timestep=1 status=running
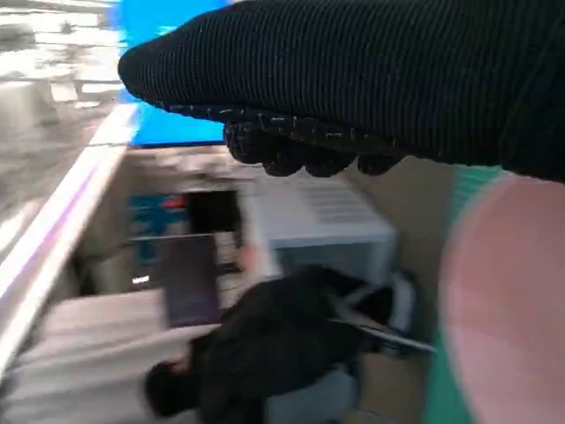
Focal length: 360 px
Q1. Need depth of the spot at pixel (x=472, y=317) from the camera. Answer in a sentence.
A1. The range from the camera to the spot at pixel (x=472, y=317) is 23.5 centimeters.

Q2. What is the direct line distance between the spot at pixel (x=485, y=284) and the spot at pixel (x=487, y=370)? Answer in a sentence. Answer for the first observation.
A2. The 3D distance between the spot at pixel (x=485, y=284) and the spot at pixel (x=487, y=370) comes to 5.7 centimeters.

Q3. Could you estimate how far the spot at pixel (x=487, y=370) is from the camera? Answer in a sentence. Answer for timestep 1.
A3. Looking through the camera, the spot at pixel (x=487, y=370) is about 23.1 centimeters away.

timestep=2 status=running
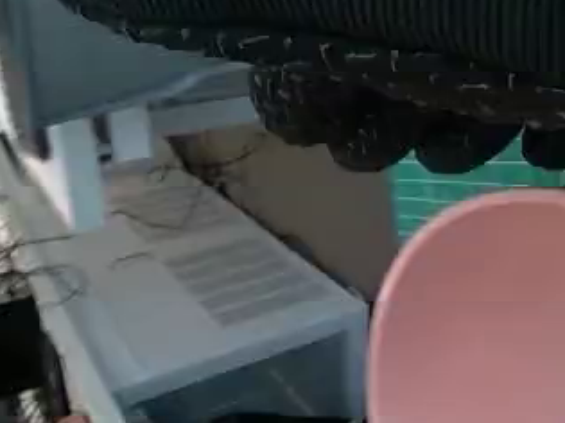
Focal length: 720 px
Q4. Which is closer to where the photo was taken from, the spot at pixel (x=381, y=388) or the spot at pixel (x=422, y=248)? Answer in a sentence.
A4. Out of the spot at pixel (x=381, y=388) and the spot at pixel (x=422, y=248), closest to the camera is the spot at pixel (x=422, y=248).

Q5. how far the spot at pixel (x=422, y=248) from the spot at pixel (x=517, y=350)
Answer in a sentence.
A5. The Euclidean distance from the spot at pixel (x=422, y=248) to the spot at pixel (x=517, y=350) measures 3.7 centimeters.

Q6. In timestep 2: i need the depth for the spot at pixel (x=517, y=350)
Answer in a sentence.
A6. The distance from the camera to the spot at pixel (x=517, y=350) is 14.3 centimeters.

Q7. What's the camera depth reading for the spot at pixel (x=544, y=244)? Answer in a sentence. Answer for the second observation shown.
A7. The spot at pixel (x=544, y=244) lies at roughly 11.8 centimeters from the camera.

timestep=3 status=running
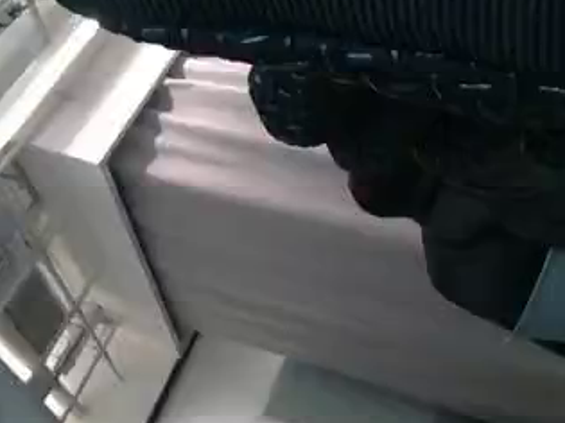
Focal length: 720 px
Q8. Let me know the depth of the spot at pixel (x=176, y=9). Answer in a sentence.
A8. The range from the camera to the spot at pixel (x=176, y=9) is 7.9 centimeters.

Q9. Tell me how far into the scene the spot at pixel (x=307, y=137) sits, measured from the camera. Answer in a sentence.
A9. From where the picture was taken, the spot at pixel (x=307, y=137) is about 10.6 centimeters away.

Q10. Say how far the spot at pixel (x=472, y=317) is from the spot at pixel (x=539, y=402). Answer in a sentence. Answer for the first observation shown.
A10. A string stretched from the spot at pixel (x=472, y=317) to the spot at pixel (x=539, y=402) would measure 5.8 centimeters.

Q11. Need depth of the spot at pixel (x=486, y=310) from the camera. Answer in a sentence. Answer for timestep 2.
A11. The spot at pixel (x=486, y=310) appears at a camera distance of 13.6 centimeters.

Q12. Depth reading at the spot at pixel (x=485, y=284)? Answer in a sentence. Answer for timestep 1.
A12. The camera depth at the spot at pixel (x=485, y=284) is 22.8 centimeters.

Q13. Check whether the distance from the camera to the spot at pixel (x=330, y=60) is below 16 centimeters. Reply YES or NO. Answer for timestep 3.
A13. YES

